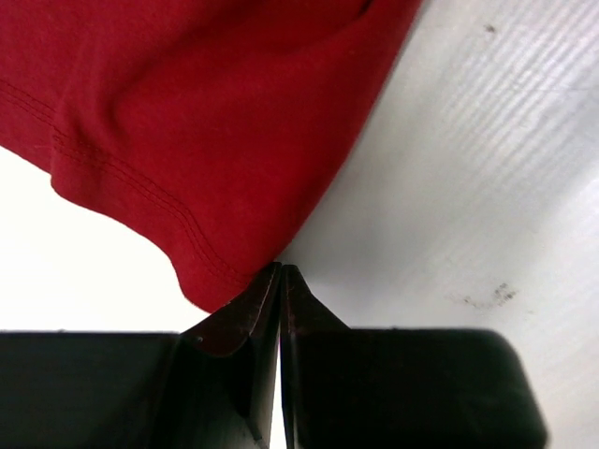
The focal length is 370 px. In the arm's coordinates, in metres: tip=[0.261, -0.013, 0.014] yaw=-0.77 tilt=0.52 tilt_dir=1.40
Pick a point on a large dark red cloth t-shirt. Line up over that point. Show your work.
Large dark red cloth t-shirt: at (198, 122)
Spot straight below the gripper: (284, 268)
Gap right in the picture ~ -0.025 m
Gap up in the picture ~ 0.059 m
Picture right, in the arm's axes = (cos(yaw), sin(yaw)) = (cos(-0.77), sin(-0.77)) = (0.718, -0.696)
Picture up, in the arm's axes = (-sin(yaw), cos(yaw)) = (0.696, 0.718)
Move = gap right * picture right + gap up * picture up = -0.025 * (0.718, -0.696) + 0.059 * (0.696, 0.718) = (0.023, 0.060) m
Goal = tip + move = (0.261, -0.013) + (0.023, 0.060) = (0.284, 0.047) m
Distance to move = sqrt(0.023**2 + 0.060**2) = 0.064 m
Already lined up (within 0.02 m)? 0.064 >= 0.02, so no
